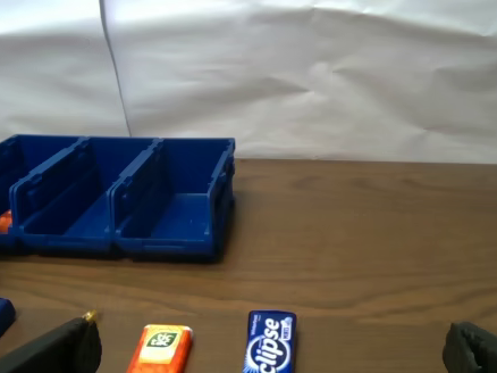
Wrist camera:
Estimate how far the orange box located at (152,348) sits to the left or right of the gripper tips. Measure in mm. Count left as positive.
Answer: 94
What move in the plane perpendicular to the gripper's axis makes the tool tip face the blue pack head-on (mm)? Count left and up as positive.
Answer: [10, -135]
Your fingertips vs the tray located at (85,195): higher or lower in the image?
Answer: lower
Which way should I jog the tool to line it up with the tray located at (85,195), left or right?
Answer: left
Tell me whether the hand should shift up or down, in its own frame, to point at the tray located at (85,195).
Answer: down
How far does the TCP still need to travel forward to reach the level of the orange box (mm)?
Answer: 118
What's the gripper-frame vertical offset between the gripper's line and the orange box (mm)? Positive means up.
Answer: -148
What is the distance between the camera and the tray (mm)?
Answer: 470
